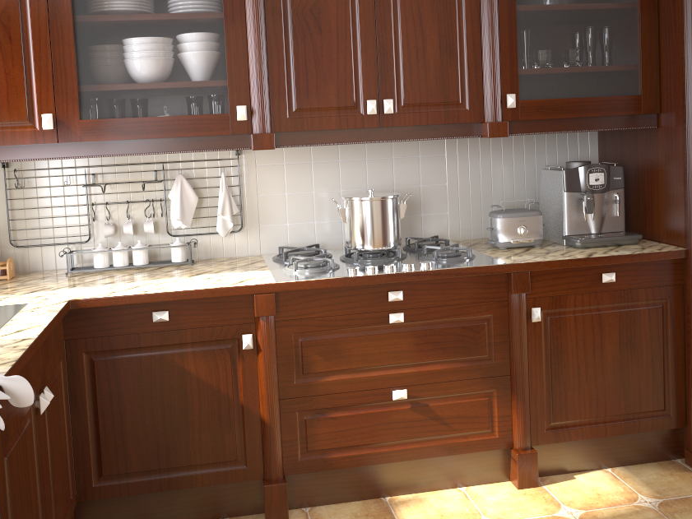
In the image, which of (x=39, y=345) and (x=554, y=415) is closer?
(x=39, y=345)

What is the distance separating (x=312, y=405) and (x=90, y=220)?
1.16 m

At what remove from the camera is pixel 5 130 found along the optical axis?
2.33 m

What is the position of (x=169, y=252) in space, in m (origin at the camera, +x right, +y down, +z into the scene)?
(-0.72, -0.03, 2.95)

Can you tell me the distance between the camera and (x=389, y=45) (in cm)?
253

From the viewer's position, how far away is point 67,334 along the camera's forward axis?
2.36 meters

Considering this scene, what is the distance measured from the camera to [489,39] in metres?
2.57

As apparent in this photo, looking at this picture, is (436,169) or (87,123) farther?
(436,169)

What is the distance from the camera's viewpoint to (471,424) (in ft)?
8.79

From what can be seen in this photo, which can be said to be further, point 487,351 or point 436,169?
point 436,169

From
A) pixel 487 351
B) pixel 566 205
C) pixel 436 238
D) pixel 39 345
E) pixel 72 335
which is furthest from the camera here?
pixel 436 238

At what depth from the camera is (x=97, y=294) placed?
236 centimetres

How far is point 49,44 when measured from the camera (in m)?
2.31

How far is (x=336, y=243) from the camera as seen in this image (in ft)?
10.1

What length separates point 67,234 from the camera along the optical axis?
2.86 metres

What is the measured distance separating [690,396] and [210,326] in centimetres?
177

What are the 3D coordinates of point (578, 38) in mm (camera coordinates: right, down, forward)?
(865, -820, 2661)

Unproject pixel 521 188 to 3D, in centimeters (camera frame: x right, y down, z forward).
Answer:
(77, -31, 320)

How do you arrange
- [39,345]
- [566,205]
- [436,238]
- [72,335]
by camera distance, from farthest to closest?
[436,238], [566,205], [72,335], [39,345]

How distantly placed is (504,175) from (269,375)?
1.39 m

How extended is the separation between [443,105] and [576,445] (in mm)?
1346

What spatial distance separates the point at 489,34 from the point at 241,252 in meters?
1.31

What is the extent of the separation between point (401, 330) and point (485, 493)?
2.16ft
